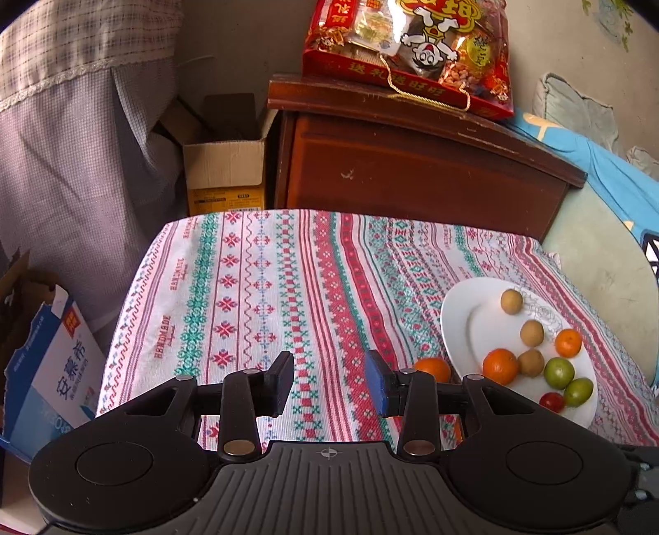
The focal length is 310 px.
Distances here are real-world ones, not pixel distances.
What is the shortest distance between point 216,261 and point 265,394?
0.688 ft

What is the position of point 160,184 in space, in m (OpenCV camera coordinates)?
(-0.249, -0.147, 0.384)

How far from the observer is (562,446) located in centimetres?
4.7

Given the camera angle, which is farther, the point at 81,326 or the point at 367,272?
the point at 81,326

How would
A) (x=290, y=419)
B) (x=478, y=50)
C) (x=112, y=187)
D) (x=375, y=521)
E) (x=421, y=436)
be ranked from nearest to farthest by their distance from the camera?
(x=375, y=521)
(x=421, y=436)
(x=290, y=419)
(x=112, y=187)
(x=478, y=50)

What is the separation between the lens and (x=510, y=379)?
209mm

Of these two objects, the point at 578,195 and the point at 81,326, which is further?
the point at 578,195

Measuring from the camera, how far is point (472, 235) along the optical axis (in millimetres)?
394

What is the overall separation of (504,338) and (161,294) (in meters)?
0.32

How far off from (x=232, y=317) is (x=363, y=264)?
145mm

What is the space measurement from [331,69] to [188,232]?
1.207ft

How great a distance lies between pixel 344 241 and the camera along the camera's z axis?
0.34 m

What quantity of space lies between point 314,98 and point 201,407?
276 mm

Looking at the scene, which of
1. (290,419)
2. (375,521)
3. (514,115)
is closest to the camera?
(375,521)

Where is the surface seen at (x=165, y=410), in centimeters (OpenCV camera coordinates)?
(-4.9, 3.7, 7.6)

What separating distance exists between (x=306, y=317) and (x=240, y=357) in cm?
6.8

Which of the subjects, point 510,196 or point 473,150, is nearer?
point 473,150

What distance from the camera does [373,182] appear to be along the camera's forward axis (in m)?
0.34

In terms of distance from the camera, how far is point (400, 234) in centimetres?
36.1

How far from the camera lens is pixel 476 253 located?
37.6cm

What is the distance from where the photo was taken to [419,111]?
0.27 meters

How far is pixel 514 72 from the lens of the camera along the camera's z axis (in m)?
0.55

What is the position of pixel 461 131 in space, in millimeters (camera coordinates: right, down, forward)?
(146, -171, 292)
